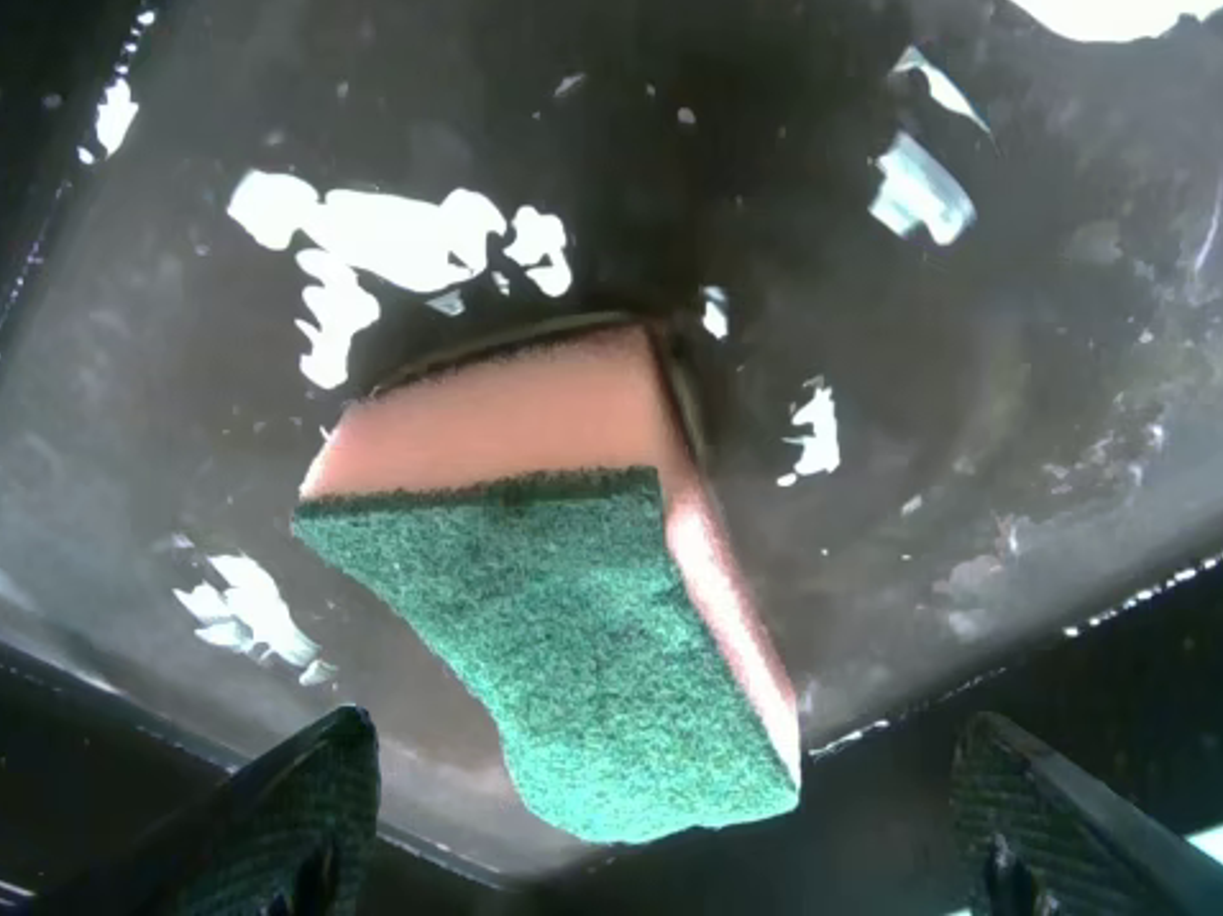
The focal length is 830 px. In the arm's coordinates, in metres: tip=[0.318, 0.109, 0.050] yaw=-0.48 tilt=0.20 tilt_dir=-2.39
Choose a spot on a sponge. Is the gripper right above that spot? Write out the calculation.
Sponge: at (505, 502)
Where the gripper would land: (671, 603)
Offset right in the picture ~ -0.021 m
Offset up in the picture ~ 0.017 m
Picture right, in the arm's axes = (cos(yaw), sin(yaw)) = (cos(-0.48), sin(-0.48)) = (0.887, -0.462)
Picture up, in the arm's axes = (-sin(yaw), cos(yaw)) = (0.462, 0.887)
Move = offset right * picture right + offset up * picture up = -0.021 * (0.887, -0.462) + 0.017 * (0.462, 0.887) = (-0.011, 0.025) m
Target = tip + move = (0.318, 0.109) + (-0.011, 0.025) = (0.307, 0.134) m
Distance to move = sqrt((-0.011)**2 + 0.025**2) = 0.027 m
Lined up (within 0.02 m)? 0.027 >= 0.02, so no
